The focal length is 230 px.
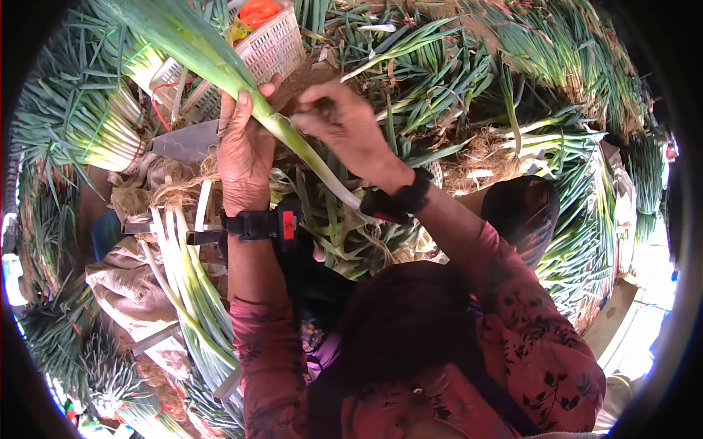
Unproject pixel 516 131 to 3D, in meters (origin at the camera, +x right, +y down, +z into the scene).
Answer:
(0.637, -0.302, 0.600)

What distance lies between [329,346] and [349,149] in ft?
1.053

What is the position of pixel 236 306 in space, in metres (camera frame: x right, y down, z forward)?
(-0.141, 0.123, 0.259)

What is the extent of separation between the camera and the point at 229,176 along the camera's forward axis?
238 millimetres

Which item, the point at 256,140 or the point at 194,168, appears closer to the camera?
the point at 256,140

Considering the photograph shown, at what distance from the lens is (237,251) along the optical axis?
25.8 centimetres

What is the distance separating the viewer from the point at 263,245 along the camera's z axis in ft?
0.901

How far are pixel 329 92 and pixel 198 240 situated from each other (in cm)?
33.8

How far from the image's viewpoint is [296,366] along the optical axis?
0.257 metres

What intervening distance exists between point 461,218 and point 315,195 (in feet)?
1.683

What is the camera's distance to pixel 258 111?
238 mm

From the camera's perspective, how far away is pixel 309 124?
9.25 inches

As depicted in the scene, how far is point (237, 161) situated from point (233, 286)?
162 millimetres

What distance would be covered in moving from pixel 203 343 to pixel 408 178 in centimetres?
73.5

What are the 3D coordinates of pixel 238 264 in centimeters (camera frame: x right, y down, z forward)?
(-13.2, 6.4, 25.8)

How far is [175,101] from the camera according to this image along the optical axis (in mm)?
453

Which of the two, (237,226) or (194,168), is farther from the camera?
(194,168)

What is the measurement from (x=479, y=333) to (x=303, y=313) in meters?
0.265

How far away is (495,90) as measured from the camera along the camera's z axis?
77.8 centimetres

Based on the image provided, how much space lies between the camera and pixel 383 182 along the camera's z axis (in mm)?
248
